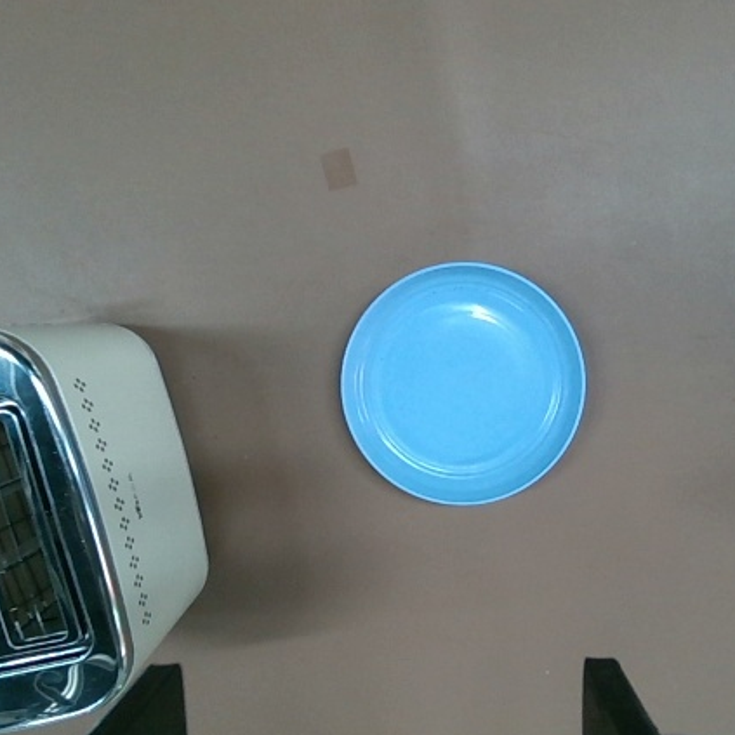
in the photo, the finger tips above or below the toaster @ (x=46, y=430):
below
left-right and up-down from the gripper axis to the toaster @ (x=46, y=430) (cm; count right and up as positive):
[-21.3, +3.7]
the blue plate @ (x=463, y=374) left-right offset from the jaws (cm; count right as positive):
+3.6
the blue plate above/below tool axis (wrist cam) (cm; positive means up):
+6.5
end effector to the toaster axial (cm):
22.6
